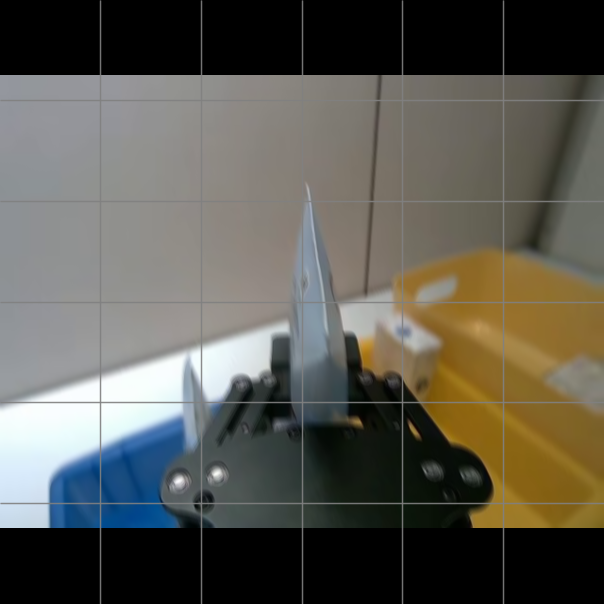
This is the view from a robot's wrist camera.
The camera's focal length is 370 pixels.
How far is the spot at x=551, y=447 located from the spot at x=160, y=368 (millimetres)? Looks like 424 millimetres.
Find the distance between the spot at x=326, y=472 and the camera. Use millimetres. Maybe 110 millimetres.
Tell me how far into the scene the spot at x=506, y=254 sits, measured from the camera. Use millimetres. 508 millimetres, roughly.
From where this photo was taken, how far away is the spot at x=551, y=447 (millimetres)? 303 millimetres or so.
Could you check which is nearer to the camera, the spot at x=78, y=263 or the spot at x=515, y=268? The spot at x=78, y=263 is nearer the lens.
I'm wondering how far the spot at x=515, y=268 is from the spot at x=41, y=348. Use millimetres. It comes to 596 millimetres.
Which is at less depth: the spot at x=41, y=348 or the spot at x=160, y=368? The spot at x=41, y=348.
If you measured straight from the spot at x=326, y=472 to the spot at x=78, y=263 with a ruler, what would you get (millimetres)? approx 380 millimetres
